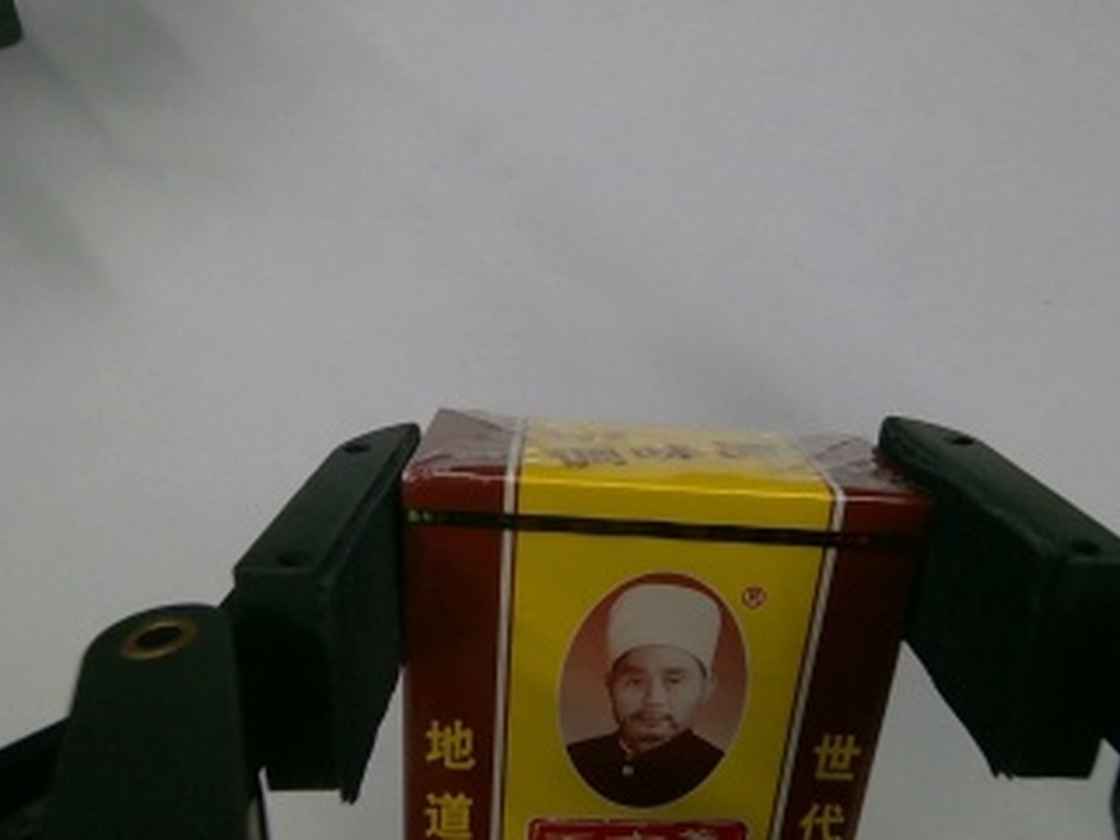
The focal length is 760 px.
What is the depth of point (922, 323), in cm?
19.6
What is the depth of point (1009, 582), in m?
0.070
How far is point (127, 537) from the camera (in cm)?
18.1
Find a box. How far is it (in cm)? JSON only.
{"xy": [663, 568], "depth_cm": 8.0}
